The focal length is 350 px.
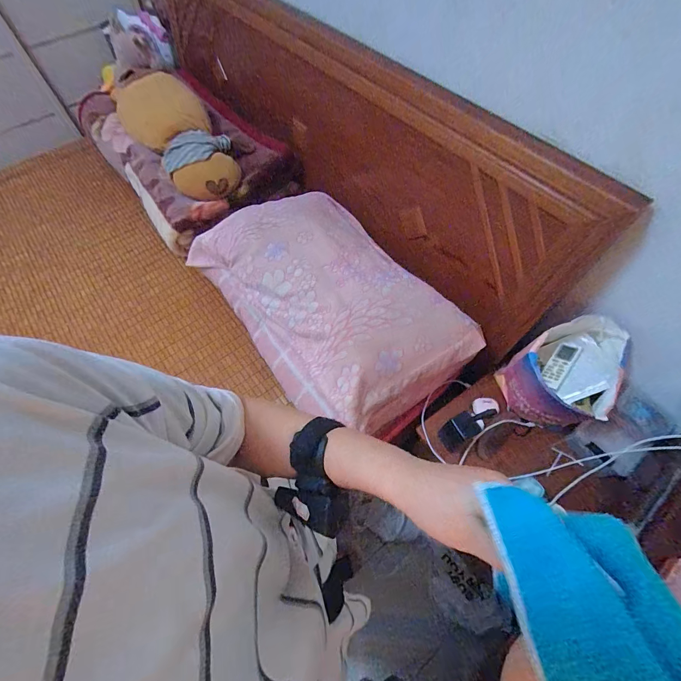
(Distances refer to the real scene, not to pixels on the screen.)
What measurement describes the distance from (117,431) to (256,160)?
4.027ft

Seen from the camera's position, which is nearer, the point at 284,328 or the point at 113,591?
the point at 113,591

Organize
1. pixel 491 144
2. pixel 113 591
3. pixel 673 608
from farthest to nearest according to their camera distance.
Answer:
1. pixel 491 144
2. pixel 673 608
3. pixel 113 591

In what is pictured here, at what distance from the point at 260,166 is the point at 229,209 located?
0.265 metres

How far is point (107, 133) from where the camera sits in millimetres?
1314

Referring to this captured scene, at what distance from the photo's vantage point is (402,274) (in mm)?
825

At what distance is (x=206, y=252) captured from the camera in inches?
38.74

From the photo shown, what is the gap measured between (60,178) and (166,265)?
2.229 ft

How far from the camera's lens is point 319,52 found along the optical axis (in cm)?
91.6

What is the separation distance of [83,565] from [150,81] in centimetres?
138.1

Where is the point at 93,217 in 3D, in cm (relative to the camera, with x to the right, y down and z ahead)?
(-92.4, -46.1, 130.2)

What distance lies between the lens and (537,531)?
0.206m

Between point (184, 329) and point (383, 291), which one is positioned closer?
point (383, 291)

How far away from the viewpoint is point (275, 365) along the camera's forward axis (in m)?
0.881

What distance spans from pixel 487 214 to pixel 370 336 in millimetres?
392

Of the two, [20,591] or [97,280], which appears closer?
[20,591]

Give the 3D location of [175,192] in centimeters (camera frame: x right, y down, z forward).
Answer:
(-49.9, -44.8, 105.2)

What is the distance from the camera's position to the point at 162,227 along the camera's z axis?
3.600 feet

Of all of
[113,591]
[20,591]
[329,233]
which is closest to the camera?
[20,591]

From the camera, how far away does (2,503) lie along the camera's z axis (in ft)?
0.451

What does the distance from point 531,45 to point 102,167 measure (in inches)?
54.65

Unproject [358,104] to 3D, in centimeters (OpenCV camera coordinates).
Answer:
(4.8, -63.5, 93.8)

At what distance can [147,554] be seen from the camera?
17.4 centimetres
